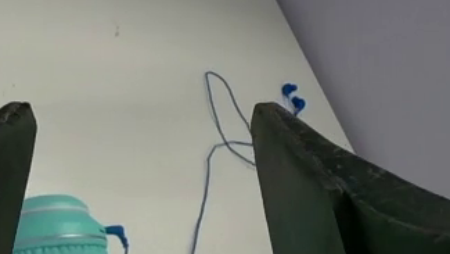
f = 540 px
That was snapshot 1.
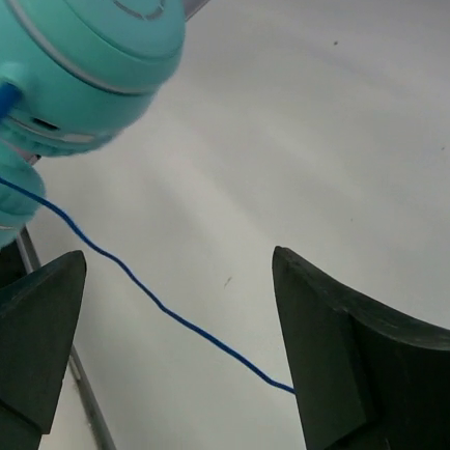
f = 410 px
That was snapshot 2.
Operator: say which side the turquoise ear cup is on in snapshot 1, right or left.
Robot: left
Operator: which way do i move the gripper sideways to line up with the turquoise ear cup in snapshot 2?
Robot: left
